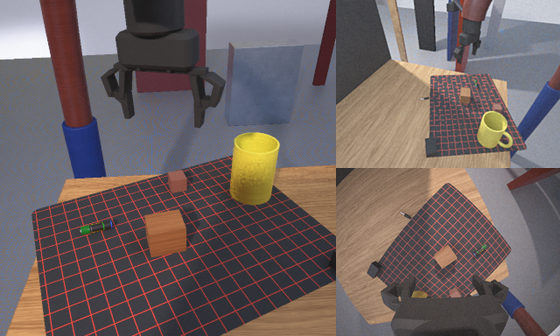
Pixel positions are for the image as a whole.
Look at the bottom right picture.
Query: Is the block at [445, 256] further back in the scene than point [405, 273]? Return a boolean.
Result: false
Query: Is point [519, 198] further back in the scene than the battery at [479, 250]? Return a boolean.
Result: true
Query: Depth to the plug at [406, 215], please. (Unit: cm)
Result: 32.0 centimeters
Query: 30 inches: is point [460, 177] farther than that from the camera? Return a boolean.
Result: false
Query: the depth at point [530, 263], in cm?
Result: 128.5 centimeters
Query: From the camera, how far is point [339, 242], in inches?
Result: 12.6 inches
